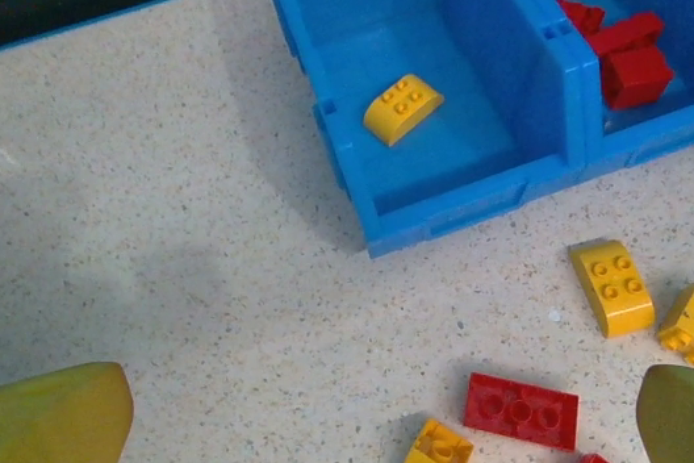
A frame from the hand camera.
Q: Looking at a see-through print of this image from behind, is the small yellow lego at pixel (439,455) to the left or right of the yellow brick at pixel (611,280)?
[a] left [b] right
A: b
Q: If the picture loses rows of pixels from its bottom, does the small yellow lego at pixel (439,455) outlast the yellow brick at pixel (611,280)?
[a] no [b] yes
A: a
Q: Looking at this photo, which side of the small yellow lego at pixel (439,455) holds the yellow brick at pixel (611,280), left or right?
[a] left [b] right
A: b
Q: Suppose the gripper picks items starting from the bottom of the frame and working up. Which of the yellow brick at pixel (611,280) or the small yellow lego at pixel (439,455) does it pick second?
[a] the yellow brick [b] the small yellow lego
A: a
